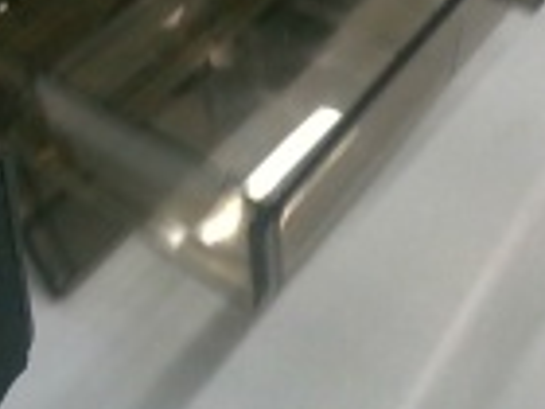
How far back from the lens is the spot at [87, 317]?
25.1 centimetres

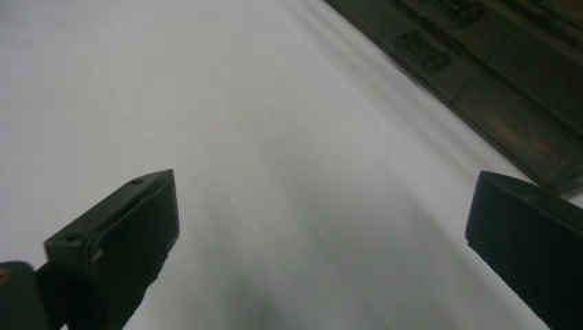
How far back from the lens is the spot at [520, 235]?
7.3 centimetres

